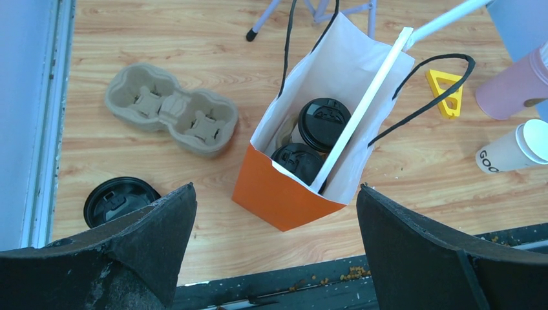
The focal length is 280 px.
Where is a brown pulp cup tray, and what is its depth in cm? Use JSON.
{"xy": [147, 99], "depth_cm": 49.8}
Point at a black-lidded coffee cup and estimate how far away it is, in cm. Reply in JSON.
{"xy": [324, 115], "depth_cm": 43.1}
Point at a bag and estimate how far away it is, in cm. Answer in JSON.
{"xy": [333, 73], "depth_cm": 40.0}
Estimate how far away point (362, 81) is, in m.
0.396
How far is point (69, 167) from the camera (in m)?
0.465
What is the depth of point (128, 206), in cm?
40.1
